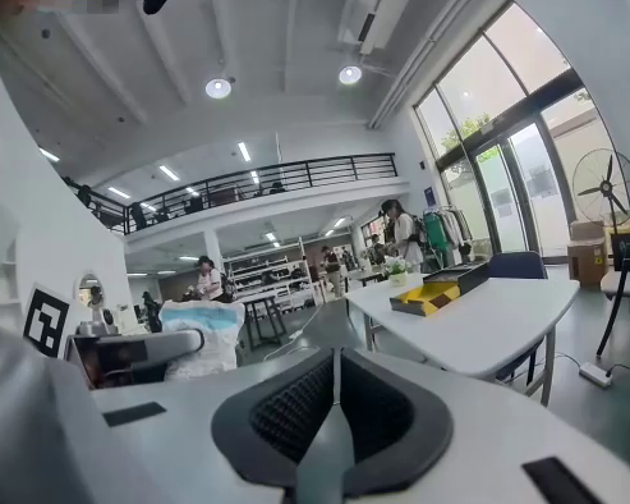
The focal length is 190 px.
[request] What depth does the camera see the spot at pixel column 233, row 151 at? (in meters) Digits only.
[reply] 5.853
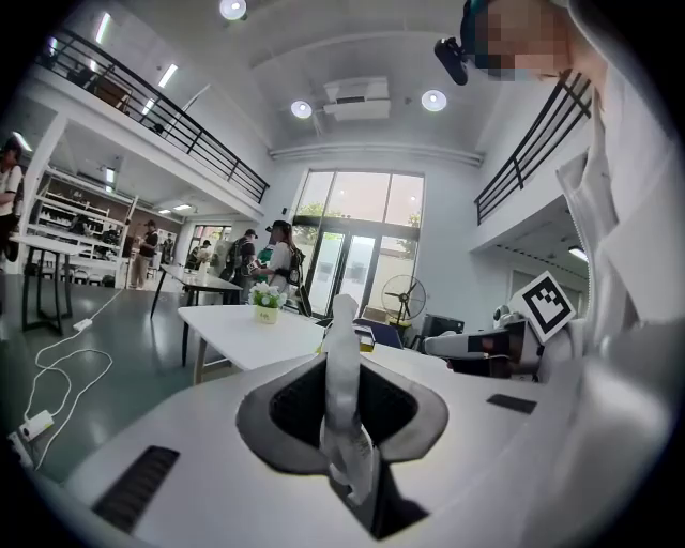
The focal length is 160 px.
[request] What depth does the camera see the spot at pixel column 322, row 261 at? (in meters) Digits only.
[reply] 4.194
